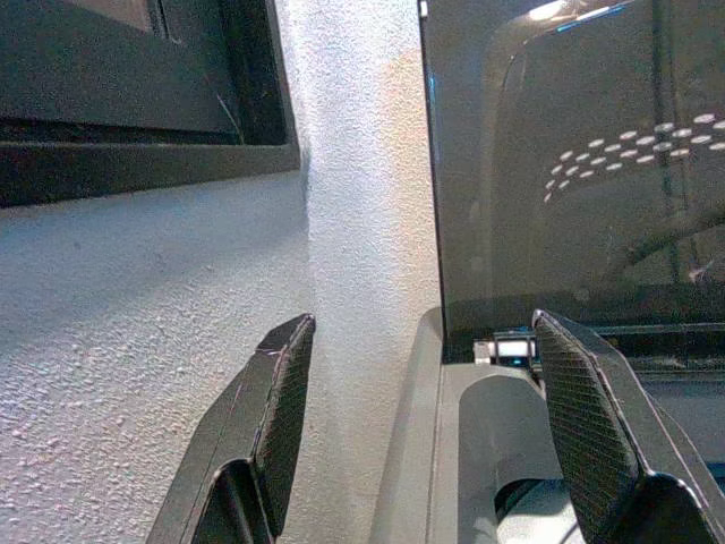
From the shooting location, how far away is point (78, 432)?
198 millimetres

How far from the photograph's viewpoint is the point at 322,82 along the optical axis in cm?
49.7

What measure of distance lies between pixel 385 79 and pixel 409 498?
0.408 metres

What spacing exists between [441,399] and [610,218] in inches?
6.74

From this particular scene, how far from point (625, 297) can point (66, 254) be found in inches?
13.48

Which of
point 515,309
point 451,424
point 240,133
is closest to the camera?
point 451,424

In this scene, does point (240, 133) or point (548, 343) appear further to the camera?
point (240, 133)

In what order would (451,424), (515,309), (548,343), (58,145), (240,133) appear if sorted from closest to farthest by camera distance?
(548,343) → (58,145) → (451,424) → (515,309) → (240,133)

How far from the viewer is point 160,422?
24.5cm

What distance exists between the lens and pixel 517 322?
34.4 centimetres

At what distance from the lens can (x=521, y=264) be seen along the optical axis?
33.6cm

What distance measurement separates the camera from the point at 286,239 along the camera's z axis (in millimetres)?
439

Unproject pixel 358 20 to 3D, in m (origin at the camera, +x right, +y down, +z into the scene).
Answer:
(-0.008, -0.263, 0.484)

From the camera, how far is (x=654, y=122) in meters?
0.301

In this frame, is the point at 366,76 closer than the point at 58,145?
No

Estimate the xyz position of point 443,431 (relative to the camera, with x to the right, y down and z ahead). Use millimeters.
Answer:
(44, 92, 264)

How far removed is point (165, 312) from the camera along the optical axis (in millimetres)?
261

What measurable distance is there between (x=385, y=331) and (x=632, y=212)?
0.991ft

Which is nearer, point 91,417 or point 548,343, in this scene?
point 548,343

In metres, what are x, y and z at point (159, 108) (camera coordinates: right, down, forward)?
(-0.140, -0.110, 0.311)

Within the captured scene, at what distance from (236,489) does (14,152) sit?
185 mm

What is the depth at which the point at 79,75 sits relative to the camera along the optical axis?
0.791 ft

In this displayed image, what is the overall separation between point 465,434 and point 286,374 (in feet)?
0.684
